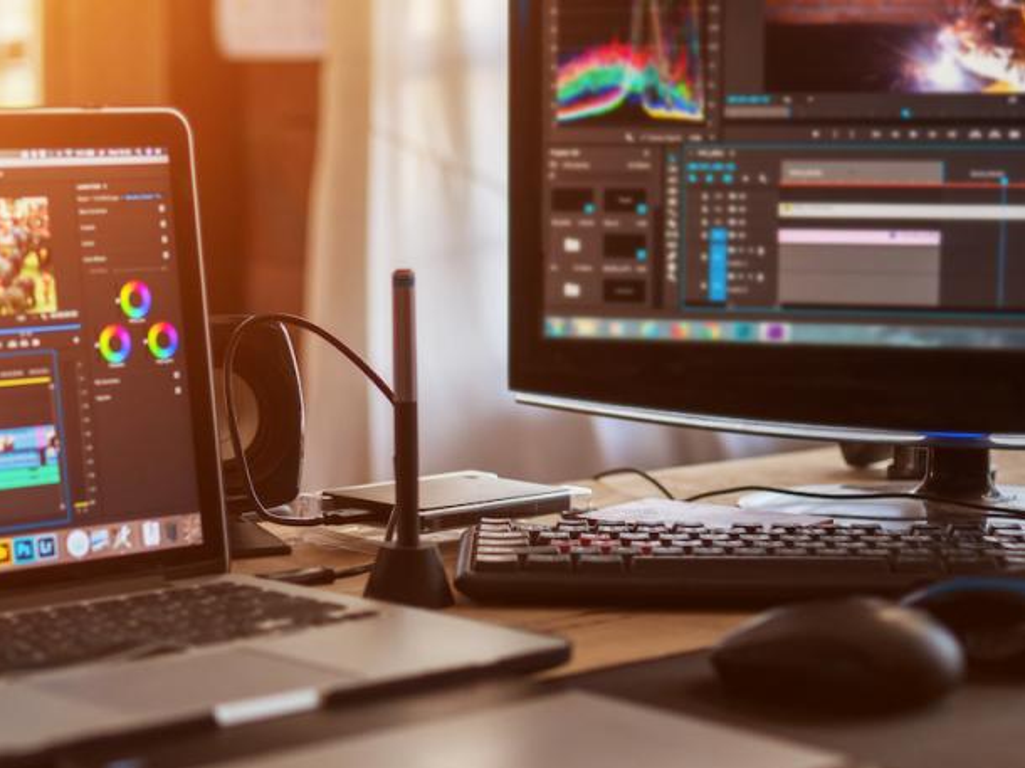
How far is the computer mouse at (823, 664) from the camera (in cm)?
84.8
